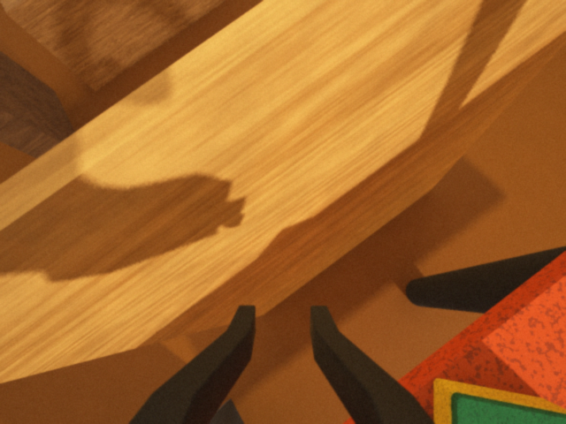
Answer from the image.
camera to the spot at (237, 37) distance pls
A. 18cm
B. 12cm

B

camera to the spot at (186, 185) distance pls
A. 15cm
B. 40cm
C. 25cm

A

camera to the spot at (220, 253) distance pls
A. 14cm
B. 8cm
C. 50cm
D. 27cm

D

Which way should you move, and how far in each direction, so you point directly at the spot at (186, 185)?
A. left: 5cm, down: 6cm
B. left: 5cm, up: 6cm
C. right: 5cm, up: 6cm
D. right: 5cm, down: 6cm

B

